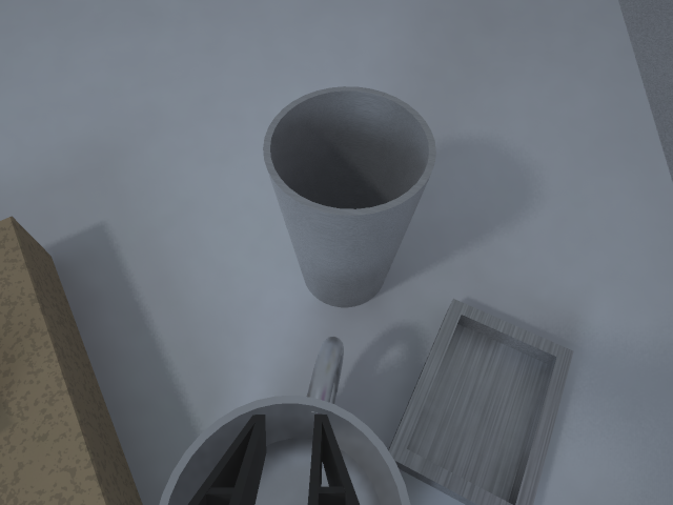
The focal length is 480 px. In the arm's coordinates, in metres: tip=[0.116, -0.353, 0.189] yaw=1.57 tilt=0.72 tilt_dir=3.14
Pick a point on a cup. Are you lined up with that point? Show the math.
Cup: pixel (348, 172)
Spot straight below the gripper: (312, 490)
Gap right in the image ≈ 0.019 m
Gap up in the image ≈ 0.152 m
Image right, in the arm's axes = (cos(yaw), sin(yaw)) = (cos(1.57), sin(1.57)) = (0.001, 1.000)
Image up, in the arm's axes = (-sin(yaw), cos(yaw)) = (-1.000, 0.001)
Move = gap right × image right + gap up × image up = 0.019 × (0.001, 1.000) + 0.152 × (-1.000, 0.001) = (-0.152, 0.019) m
Goal = tip + move = (0.116, -0.353) + (-0.152, 0.019) = (-0.036, -0.334) m
Distance to move = √((-0.152)² + 0.019²) = 0.153 m
Lined up (within 0.02 m)? 0.153 ≥ 0.02, so no
